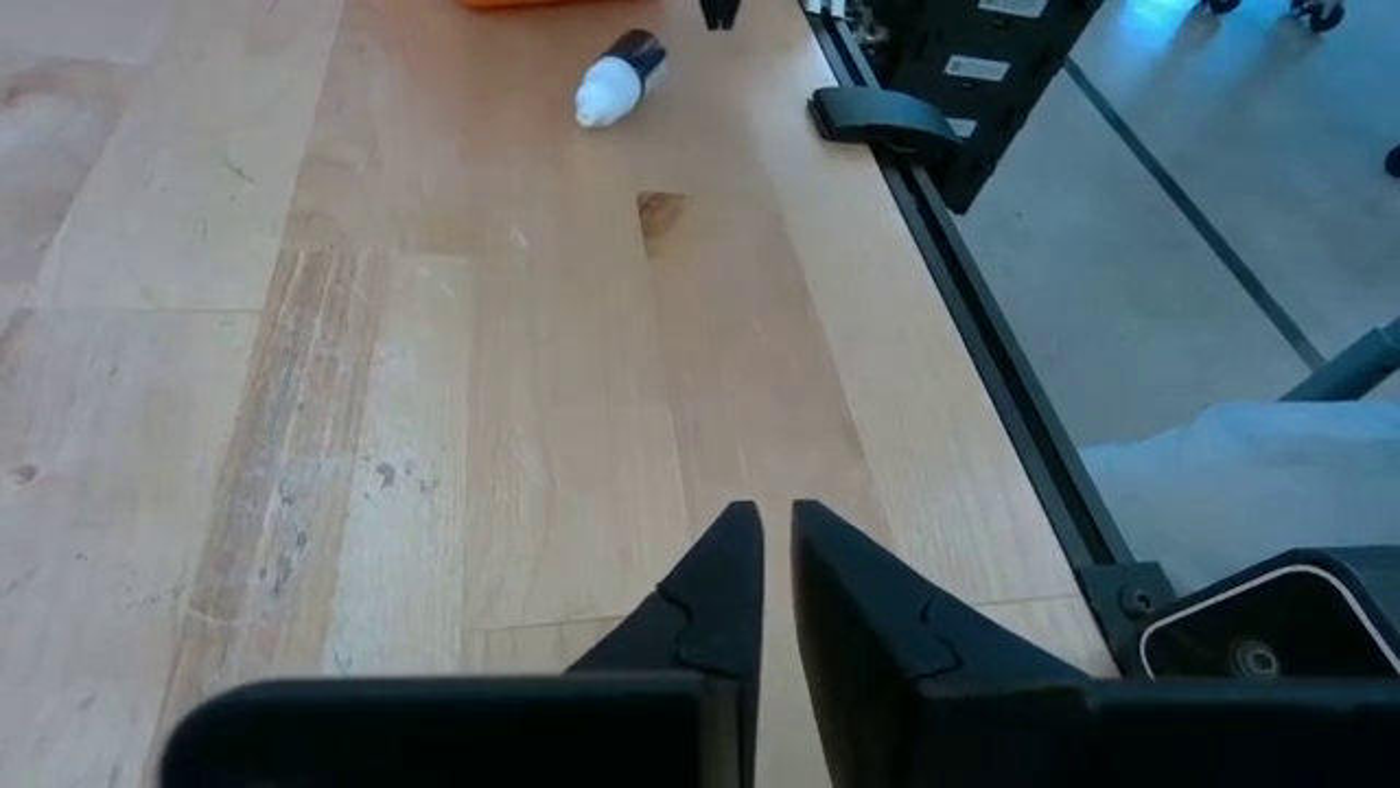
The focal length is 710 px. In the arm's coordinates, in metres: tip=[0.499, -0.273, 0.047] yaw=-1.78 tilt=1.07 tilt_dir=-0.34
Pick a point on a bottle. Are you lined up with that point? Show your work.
Bottle: at (620, 77)
Spot straight below the gripper: (705, 635)
Error right in the picture ~ -0.035 m
Error up in the picture ~ 0.169 m
Picture right, in the arm's axes = (cos(yaw), sin(yaw)) = (cos(-1.78), sin(-1.78)) = (-0.208, -0.978)
Picture up, in the arm's axes = (-sin(yaw), cos(yaw)) = (0.978, -0.208)
Move = error right * picture right + error up * picture up = -0.035 * (-0.208, -0.978) + 0.169 * (0.978, -0.208) = (0.173, -0.001) m
Target = tip + move = (0.499, -0.273) + (0.173, -0.001) = (0.672, -0.274) m
Distance to move = sqrt(0.173**2 + (-0.001)**2) = 0.173 m
Lined up (within 0.02 m)? 0.173 >= 0.02, so no
